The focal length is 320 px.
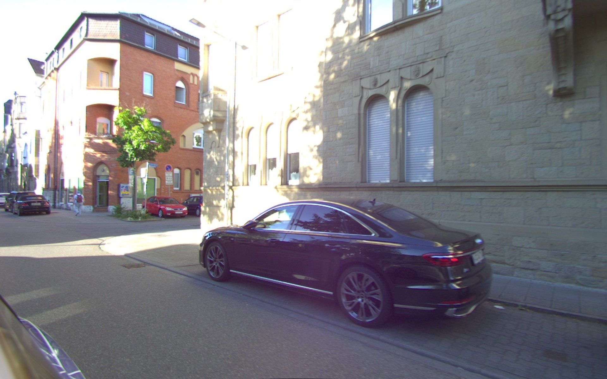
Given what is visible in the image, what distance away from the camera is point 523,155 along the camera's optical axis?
5.61 m

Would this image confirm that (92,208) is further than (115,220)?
Yes

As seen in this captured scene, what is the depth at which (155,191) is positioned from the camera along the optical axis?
26.7 m

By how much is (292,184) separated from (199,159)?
2179 cm

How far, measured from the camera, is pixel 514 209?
18.7 feet

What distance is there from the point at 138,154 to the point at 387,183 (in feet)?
60.0

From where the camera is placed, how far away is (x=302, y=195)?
9.45 meters

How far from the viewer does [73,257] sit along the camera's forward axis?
8.05 meters

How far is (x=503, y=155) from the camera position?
586cm

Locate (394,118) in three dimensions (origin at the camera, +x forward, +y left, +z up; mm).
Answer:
(7281, -2206, 1567)

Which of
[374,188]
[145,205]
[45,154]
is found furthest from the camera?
[45,154]

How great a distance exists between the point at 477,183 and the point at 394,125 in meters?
2.19

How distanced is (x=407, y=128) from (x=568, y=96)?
2830 millimetres

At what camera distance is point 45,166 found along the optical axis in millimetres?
32455

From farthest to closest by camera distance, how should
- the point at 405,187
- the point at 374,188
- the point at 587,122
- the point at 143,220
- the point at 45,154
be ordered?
1. the point at 45,154
2. the point at 143,220
3. the point at 374,188
4. the point at 405,187
5. the point at 587,122

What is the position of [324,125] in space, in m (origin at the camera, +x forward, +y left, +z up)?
(8.58, -0.70, 1.66)

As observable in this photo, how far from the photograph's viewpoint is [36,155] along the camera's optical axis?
3560 centimetres

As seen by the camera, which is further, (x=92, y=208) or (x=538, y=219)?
(x=92, y=208)

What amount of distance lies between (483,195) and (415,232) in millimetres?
3110

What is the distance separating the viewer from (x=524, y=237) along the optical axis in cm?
552

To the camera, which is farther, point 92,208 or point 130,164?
point 92,208

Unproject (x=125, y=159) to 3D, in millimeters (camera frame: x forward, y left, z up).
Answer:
(21011, 11516, 1854)

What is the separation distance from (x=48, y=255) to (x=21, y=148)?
50242 mm
